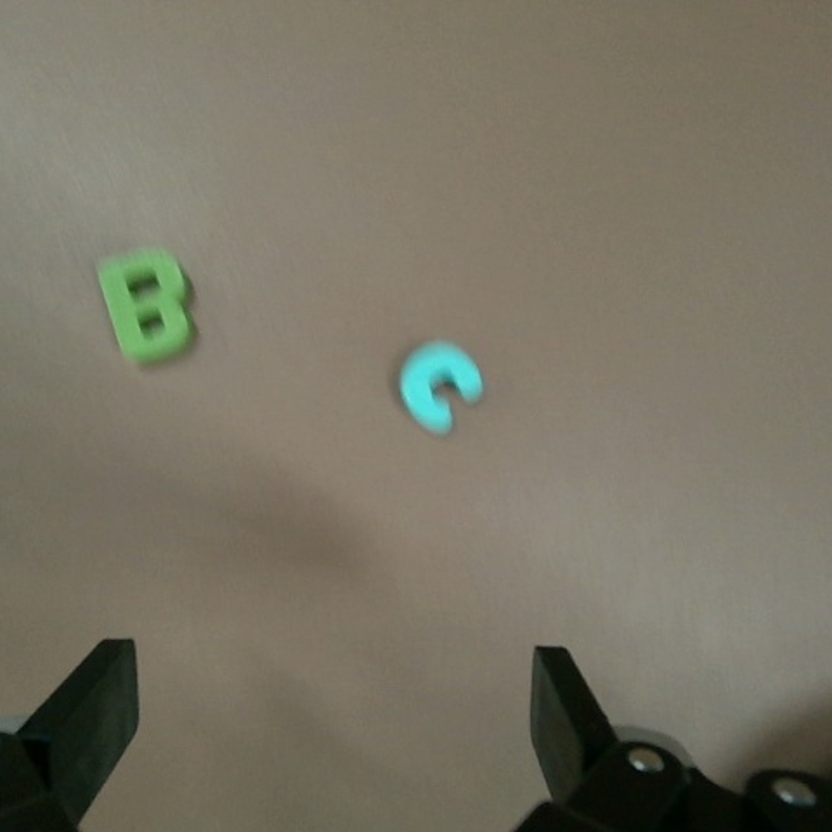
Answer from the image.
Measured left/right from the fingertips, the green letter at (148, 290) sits 62 mm left.
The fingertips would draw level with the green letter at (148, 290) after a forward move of 54 mm.
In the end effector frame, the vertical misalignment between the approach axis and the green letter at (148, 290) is 99 mm up.
